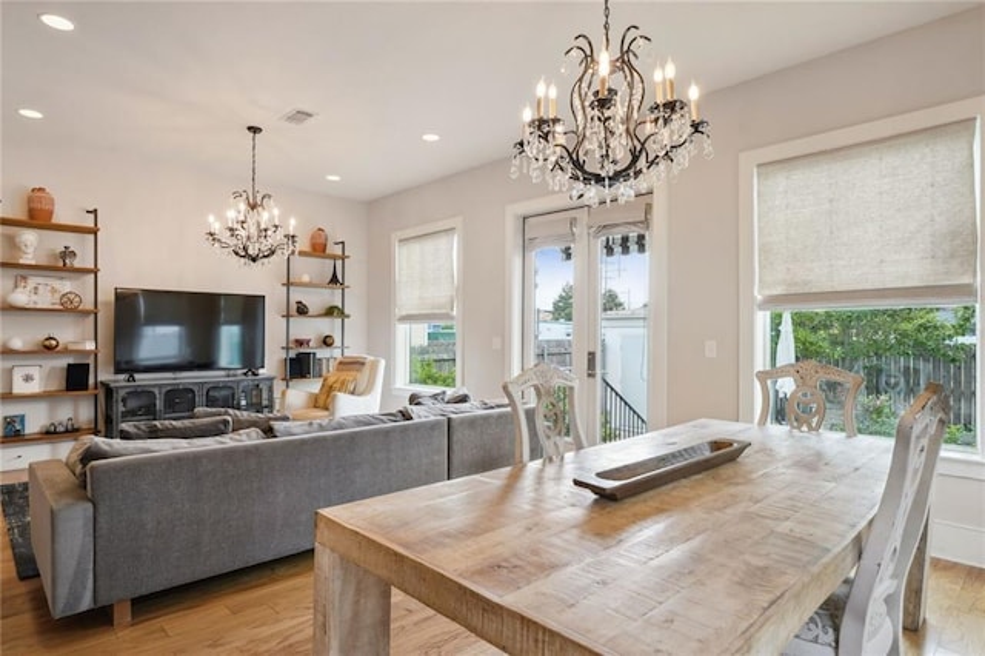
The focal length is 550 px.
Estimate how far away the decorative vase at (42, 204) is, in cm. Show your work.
Edge pixels: (40, 186), (40, 222)
True size ≈ 31.2 cm
Size in pixels = 222 − 186 = 36 px
Depth = focal length × true size ÷ size in pixels = 550 × 31.2 ÷ 36 = 476.7 cm
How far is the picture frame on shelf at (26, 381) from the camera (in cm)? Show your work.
Edge pixels: (11, 379), (41, 379)
True size ≈ 26.2 cm
Size in pixels = 41 − 11 = 30 px
Depth = focal length × true size ÷ size in pixels = 550 × 26.2 ÷ 30 = 480.3 cm
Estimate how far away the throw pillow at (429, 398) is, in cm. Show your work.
Edge pixels: (408, 398), (446, 397)
True size ≈ 24.9 cm
Size in pixels = √((446 − 408)² + (398 − 397)²) = 38 px
Depth = focal length × true size ÷ size in pixels = 550 × 24.9 ÷ 38 = 360.4 cm
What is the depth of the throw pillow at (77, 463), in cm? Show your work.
Edge pixels: (91, 435), (78, 482)
True size ≈ 21.1 cm
Size in pixels = √((91 − 78)² + (482 − 435)²) = 49 px
Depth = focal length × true size ÷ size in pixels = 550 × 21.1 ÷ 49 = 236.8 cm
